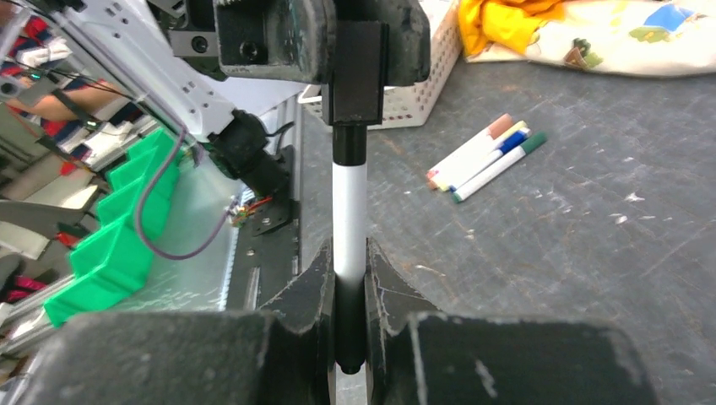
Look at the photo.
depth reading for the surface at x=449, y=207 (centimeters) ... 41
the surface at x=174, y=272 camera range (centimeters) ... 61
farther from camera (the surface at x=152, y=299 vs the surface at x=632, y=287) ... surface at x=152, y=299
greater camera distance (the surface at x=510, y=137, the surface at x=507, y=29) ... surface at x=507, y=29
the surface at x=632, y=287 → the surface at x=452, y=266 length (centimeters) ... 14
